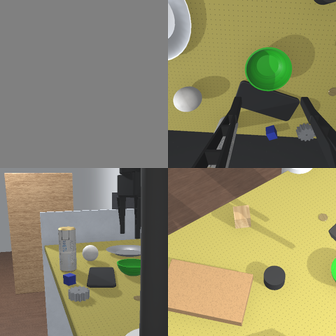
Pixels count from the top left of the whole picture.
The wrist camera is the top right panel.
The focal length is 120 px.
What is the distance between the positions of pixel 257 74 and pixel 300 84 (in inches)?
4.21

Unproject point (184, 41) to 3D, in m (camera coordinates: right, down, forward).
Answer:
(-0.132, -0.085, 0.239)

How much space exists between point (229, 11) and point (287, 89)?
0.210m

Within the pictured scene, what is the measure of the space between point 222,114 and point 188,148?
457mm

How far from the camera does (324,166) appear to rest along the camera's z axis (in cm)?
57.2

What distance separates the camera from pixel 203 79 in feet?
0.967

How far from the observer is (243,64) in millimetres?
268

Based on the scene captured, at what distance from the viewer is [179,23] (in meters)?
0.229

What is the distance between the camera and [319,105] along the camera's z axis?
30.4cm

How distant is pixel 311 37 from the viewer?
23.0cm

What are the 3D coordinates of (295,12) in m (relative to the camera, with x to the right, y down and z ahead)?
(0.082, -0.135, 0.211)

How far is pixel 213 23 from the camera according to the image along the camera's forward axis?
233 millimetres

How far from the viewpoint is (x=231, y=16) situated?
22.4 centimetres

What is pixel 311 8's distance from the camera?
0.206 metres

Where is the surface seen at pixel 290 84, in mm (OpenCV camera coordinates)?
(93, 1, 283)
